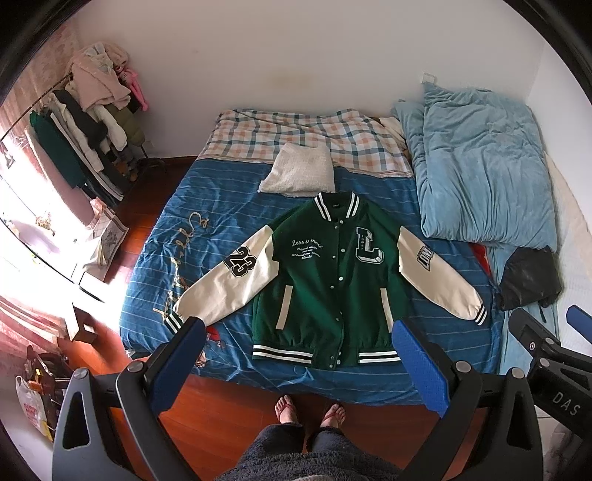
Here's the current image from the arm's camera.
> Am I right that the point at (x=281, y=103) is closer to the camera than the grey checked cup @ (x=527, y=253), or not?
Grey checked cup not visible
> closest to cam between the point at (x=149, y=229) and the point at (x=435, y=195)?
The point at (x=435, y=195)
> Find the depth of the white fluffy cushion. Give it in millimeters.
Approximately 868 mm
